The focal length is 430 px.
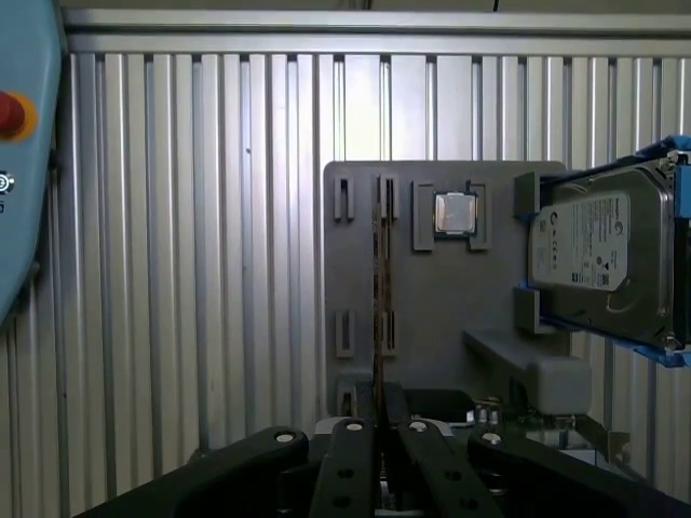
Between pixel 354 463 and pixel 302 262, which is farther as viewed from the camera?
pixel 302 262

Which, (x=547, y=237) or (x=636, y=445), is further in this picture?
(x=636, y=445)

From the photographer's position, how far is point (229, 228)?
0.358 metres

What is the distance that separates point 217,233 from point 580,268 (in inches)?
10.90

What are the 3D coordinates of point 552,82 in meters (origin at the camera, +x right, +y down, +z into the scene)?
(0.176, -0.155, 0.361)

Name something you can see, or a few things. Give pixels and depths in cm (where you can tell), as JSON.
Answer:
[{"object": "small shiny square chip", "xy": [455, 213], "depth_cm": 34.5}, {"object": "boxy silver drive", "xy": [594, 259], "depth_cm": 27.2}, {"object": "blue holder", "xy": [671, 146], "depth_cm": 21.4}, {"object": "ram", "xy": [379, 282]}, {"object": "flat grey plastic tray", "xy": [432, 325], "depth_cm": 36.0}]

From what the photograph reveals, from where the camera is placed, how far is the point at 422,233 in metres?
0.348

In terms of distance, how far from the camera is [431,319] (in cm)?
36.0

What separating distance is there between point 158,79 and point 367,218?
8.27 inches

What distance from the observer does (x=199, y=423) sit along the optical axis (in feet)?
1.191

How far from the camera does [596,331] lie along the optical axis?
0.273 meters

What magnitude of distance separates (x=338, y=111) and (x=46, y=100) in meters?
0.222

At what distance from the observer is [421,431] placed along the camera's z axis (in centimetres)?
11.4

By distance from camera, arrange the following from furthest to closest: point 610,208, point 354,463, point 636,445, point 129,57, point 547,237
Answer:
point 636,445
point 129,57
point 547,237
point 610,208
point 354,463

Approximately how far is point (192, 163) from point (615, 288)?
1.059ft

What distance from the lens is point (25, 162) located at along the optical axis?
0.315m

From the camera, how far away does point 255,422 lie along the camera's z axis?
0.364 metres

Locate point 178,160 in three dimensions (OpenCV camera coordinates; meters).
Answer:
(-0.140, -0.086, 0.355)
